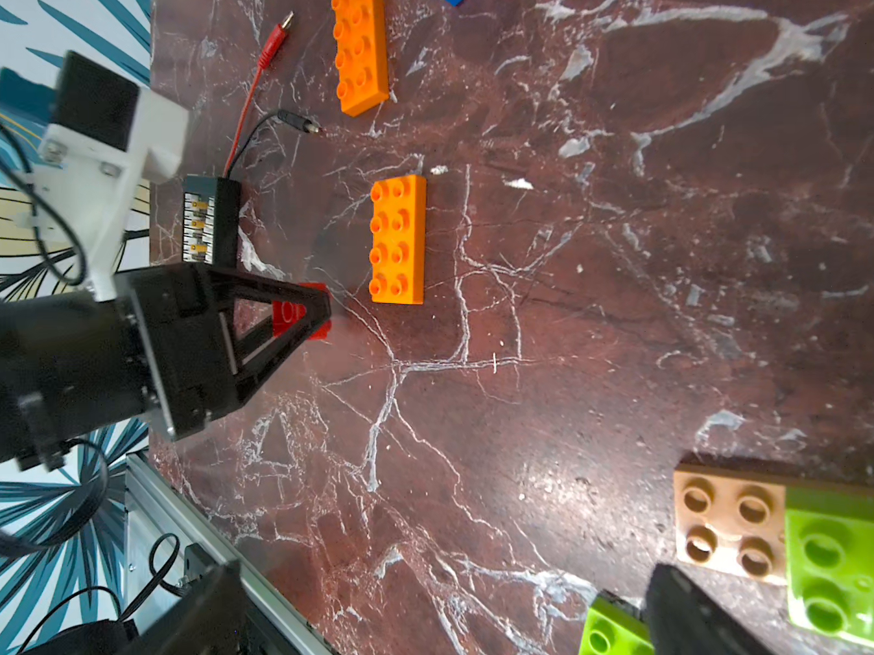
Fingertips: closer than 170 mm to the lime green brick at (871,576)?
yep
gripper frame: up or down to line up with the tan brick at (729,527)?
down
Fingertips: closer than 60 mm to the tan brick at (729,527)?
nope
